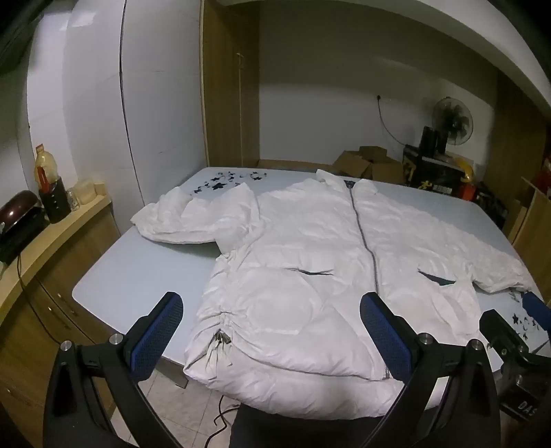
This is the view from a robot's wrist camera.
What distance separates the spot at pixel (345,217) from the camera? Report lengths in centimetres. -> 53.6 centimetres
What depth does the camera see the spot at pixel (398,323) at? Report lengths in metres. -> 0.073 metres
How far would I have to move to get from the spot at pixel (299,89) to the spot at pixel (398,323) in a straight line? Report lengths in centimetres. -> 202.6 centimetres
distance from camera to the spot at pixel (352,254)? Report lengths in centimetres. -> 40.4 centimetres
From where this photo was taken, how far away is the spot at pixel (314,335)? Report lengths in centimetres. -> 25.9 centimetres
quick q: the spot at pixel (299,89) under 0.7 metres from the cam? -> No
